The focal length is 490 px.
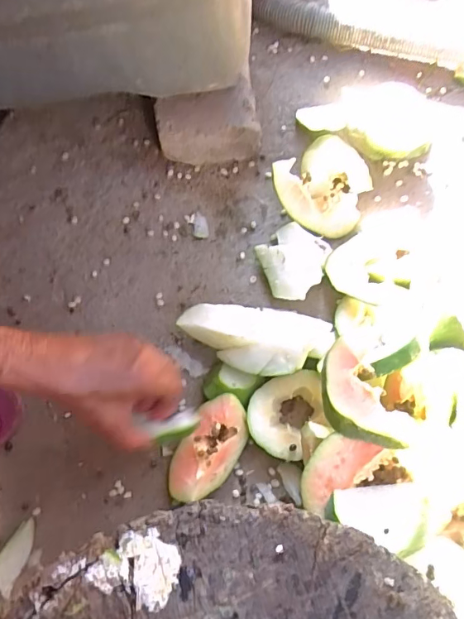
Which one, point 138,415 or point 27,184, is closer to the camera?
point 138,415

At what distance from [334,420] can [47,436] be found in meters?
0.262

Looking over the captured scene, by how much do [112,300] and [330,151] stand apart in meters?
0.266

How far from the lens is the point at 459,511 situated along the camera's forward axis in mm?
374

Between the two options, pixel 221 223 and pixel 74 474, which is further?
pixel 221 223

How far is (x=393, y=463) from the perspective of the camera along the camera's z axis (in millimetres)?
352

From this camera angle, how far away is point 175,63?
17.85 inches

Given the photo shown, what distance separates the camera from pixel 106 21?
0.401m

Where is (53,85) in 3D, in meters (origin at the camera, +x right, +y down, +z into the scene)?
(-0.152, -0.191, 0.448)

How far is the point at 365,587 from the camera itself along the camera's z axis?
0.710ft

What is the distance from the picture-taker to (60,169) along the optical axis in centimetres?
56.9

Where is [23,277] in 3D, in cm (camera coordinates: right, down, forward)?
(-21.2, -3.1, 52.4)

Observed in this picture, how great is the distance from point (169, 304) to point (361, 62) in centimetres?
39.9

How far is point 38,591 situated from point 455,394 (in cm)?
34.2

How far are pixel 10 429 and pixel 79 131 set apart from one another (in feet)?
1.162

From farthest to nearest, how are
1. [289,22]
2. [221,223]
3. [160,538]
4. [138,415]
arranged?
[289,22] > [221,223] > [138,415] > [160,538]

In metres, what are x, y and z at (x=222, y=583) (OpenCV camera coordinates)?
(-0.004, 0.123, 0.216)

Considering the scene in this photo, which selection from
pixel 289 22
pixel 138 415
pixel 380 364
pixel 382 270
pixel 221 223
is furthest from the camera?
pixel 289 22

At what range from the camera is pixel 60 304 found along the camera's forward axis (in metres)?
0.507

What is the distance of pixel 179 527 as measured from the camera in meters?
0.227

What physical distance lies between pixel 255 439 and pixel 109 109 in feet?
1.395

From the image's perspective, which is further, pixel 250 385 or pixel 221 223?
pixel 221 223

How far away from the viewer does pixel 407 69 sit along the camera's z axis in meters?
0.617
